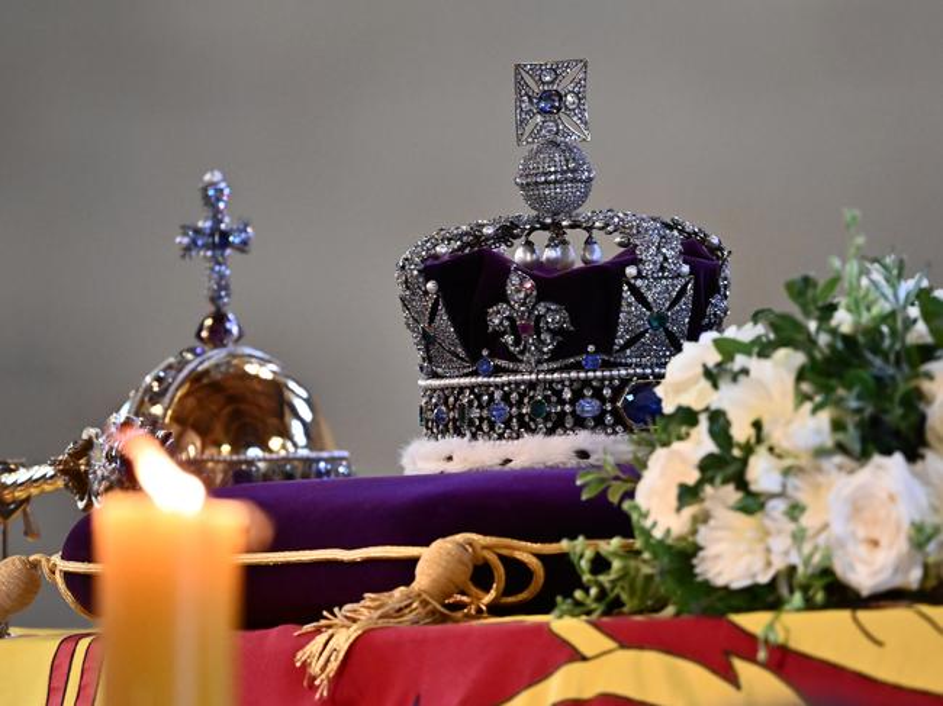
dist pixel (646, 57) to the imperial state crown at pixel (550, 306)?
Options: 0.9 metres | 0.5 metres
0.9 metres
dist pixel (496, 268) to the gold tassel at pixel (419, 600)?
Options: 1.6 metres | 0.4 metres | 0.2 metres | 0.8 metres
0.4 metres
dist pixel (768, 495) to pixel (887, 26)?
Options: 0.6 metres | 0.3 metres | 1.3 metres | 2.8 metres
1.3 metres
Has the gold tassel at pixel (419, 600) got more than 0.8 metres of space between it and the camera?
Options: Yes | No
Yes
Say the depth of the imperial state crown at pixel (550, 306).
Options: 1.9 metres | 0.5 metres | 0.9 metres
1.9 metres
